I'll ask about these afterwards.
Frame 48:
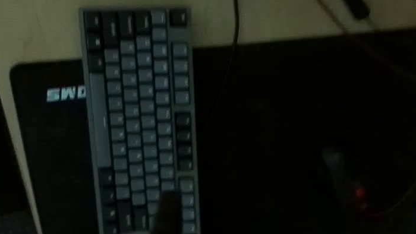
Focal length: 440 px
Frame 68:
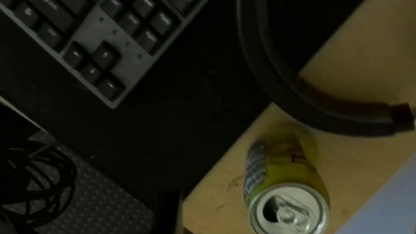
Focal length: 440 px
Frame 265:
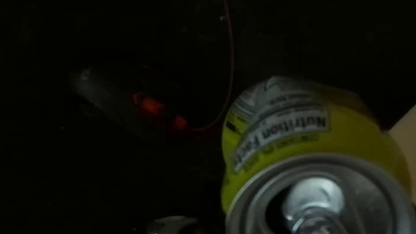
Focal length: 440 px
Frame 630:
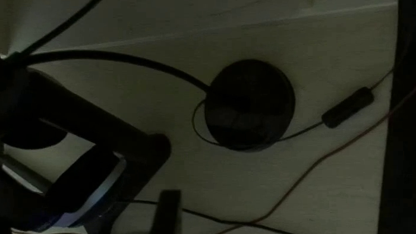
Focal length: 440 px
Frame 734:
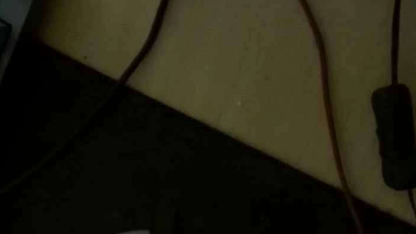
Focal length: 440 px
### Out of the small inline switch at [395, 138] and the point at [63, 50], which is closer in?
The small inline switch at [395, 138].

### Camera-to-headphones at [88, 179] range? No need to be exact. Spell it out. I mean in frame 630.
Forty-seven centimetres.

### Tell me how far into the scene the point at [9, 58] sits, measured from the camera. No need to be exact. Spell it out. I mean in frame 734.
Twenty-six centimetres.

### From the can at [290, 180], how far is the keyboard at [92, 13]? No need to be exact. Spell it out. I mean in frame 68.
Twenty-one centimetres.

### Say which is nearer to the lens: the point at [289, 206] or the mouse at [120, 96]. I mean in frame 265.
The point at [289, 206].

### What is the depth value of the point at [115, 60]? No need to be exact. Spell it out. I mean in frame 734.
Twenty-eight centimetres.

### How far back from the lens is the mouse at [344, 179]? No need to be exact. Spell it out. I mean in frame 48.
Fifty-nine centimetres.

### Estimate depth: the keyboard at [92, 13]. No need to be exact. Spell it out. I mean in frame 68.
Thirty-seven centimetres.

